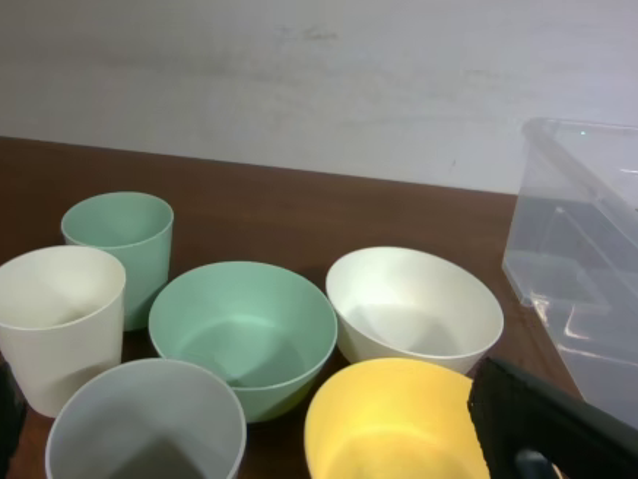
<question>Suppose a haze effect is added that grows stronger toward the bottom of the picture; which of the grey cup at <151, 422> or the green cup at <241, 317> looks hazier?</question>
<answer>the grey cup</answer>
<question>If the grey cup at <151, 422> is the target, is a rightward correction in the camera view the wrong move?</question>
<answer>yes</answer>
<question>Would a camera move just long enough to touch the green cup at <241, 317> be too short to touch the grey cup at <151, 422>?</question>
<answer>no</answer>
